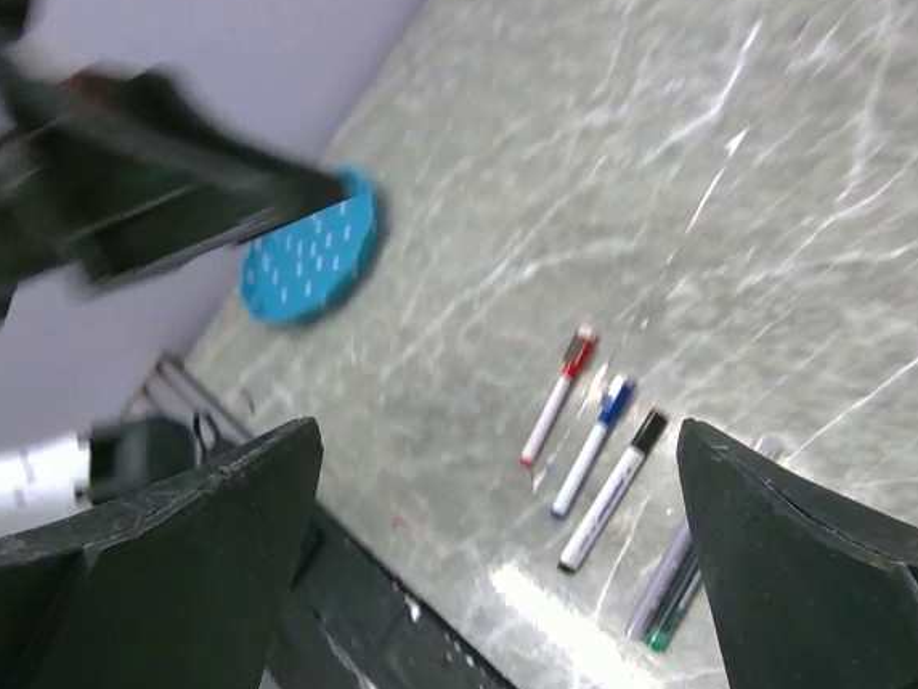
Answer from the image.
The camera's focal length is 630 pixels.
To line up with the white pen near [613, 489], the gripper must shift right.
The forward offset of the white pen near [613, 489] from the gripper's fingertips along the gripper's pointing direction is 119 mm.
